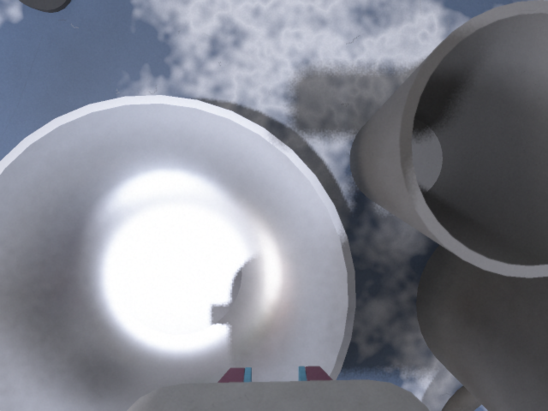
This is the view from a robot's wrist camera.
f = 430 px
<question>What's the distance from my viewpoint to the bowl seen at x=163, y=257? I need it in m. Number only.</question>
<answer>0.21</answer>
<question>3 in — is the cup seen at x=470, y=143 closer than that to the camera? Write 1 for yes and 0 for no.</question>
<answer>0</answer>
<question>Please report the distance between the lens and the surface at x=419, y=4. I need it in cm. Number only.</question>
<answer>21</answer>
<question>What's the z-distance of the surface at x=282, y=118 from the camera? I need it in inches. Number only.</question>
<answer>8</answer>
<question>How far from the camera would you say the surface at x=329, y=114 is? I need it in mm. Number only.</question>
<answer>209</answer>
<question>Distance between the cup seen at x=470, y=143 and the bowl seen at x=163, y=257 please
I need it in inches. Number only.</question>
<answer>6</answer>
